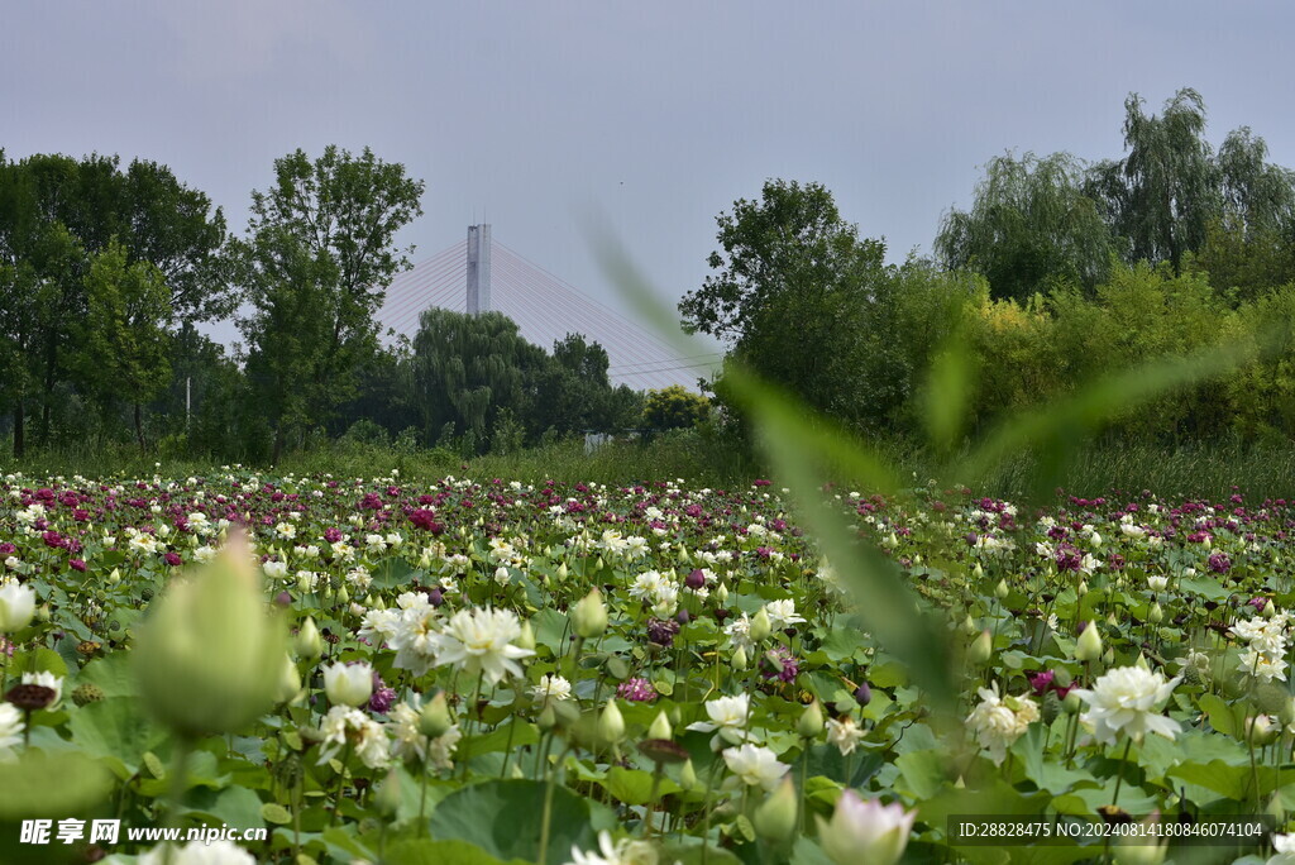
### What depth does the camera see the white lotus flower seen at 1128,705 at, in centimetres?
Around 213.3 centimetres.

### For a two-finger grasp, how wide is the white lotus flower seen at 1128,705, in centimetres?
Best guess: 16.0 centimetres.

